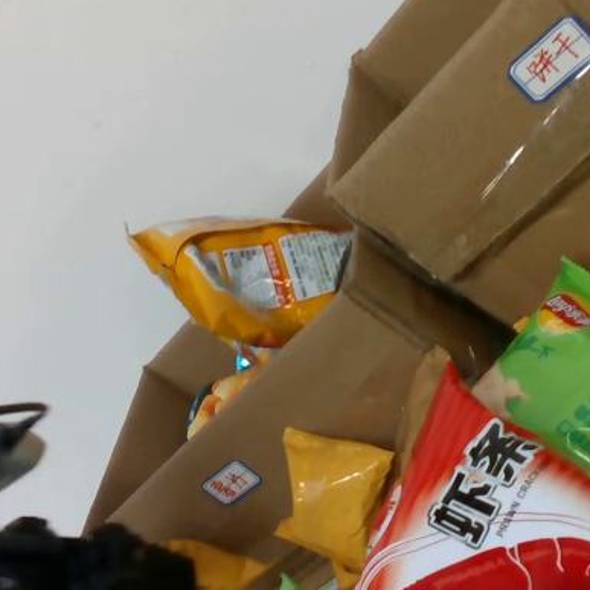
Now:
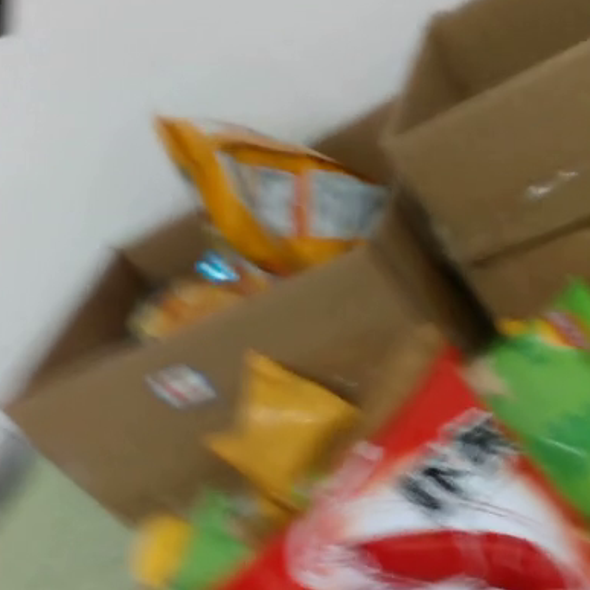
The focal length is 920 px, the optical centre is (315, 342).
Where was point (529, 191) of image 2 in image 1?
[480, 190]
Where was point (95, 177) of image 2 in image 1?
[103, 311]
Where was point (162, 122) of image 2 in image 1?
[134, 238]
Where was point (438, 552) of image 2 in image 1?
[484, 578]
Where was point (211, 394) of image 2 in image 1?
[253, 480]
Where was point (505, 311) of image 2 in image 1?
[515, 314]
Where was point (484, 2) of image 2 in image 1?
[396, 27]
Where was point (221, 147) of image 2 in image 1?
[185, 243]
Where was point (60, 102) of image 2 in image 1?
[48, 254]
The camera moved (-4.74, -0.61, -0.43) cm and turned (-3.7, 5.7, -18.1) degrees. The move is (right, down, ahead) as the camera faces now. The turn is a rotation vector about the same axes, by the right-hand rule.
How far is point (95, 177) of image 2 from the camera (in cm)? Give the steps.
Same point in image 1: (103, 311)
Lens distortion: small
Without the rotation = (103, 311) rotated by (3.7, -5.7, 18.1) degrees = (34, 169)
Shift in x = 34 - 95 = -61 px
Pixels from centre = 34 - 315 = -281 px
Depth = (focal length · move right - pixels from centre · move ahead) / shift = (920 · (-4.74) - (-281) · (-0.43)) / (-61) = (-4360.8 - 120.83) / (-61) = -4481.63 / (-61) = 73.5 cm
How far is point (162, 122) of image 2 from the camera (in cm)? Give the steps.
Same point in image 1: (134, 238)
Lens distortion: small
Without the rotation = (134, 238) rotated by (3.7, -5.7, 18.1) degrees = (88, 107)
Shift in x = 88 - 162 = -74 px
Pixels from centre = 88 - 315 = -227 px
Depth = (focal length · move right - pixels from centre · move ahead) / shift = (920 · (-4.74) - (-227) · (-0.43)) / (-74) = (-4360.8 - 97.61) / (-74) = -4458.41 / (-74) = 60.2 cm
